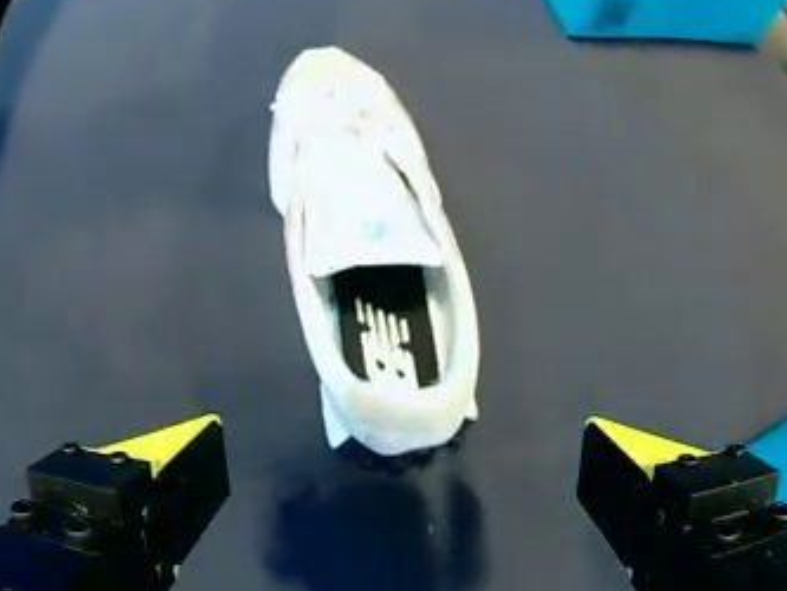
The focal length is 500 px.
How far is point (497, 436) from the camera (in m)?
0.303
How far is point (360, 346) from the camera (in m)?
0.278
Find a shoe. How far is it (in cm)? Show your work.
Position in the image: (372, 235)
Edges: (288, 269), (452, 231)
Apparent size = sqrt((452 - 288)^2 + (269 - 231)^2) = 168 px
True size: about 8.7 cm
Distance = focal length * true size / apparent size = 500 * 8.7 / 168 = 25.9 cm
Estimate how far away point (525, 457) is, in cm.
29.8
